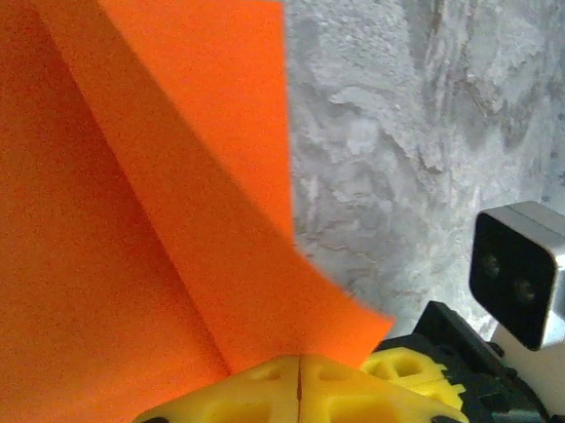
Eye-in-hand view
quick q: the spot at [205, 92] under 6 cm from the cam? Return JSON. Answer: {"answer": false}
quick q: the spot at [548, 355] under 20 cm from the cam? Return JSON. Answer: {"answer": true}
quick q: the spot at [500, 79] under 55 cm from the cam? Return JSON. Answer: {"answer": true}
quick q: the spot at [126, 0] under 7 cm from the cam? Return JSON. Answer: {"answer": false}
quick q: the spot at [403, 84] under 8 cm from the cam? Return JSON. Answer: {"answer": false}
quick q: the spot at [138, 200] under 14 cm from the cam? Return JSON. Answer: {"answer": true}
